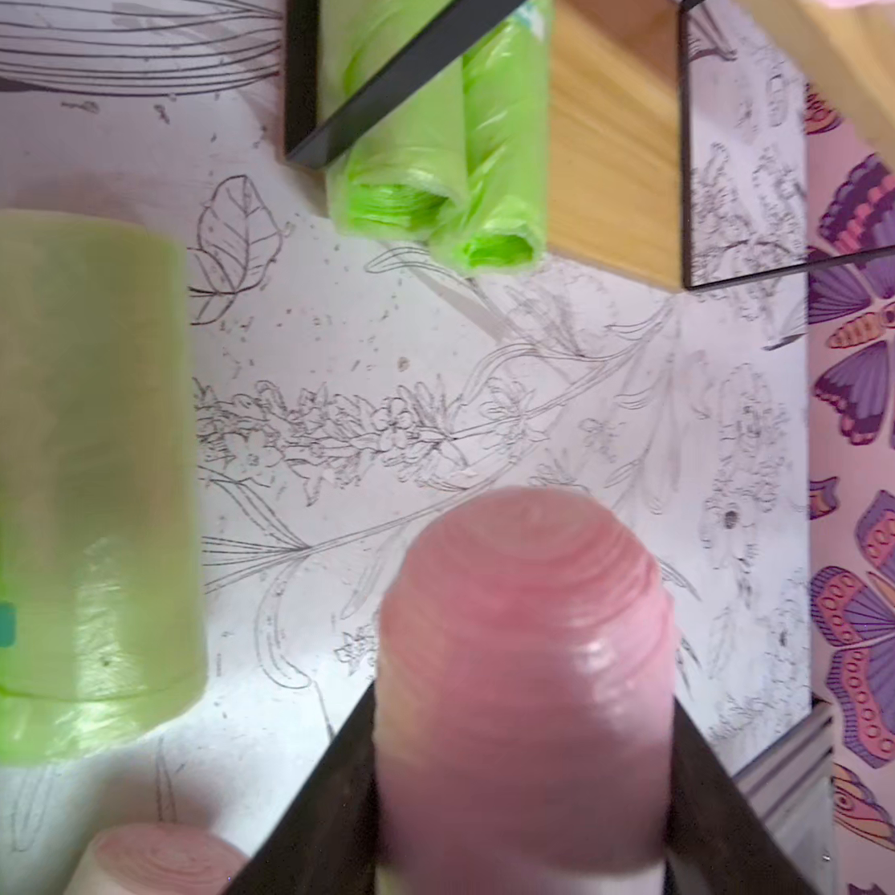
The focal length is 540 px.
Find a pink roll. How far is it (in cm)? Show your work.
Location: (527, 619)
Edges: (375, 688), (672, 697)
Size in pixels = √((672 − 375)² + (697 − 688)²) = 297 px
Physical size ≈ 3.9 cm
Distance = focal length × physical size ÷ size in pixels = 540 × 3.9 ÷ 297 = 7.1 cm
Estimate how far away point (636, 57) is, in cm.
36.8
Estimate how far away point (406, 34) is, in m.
0.188
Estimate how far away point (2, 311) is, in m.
0.134
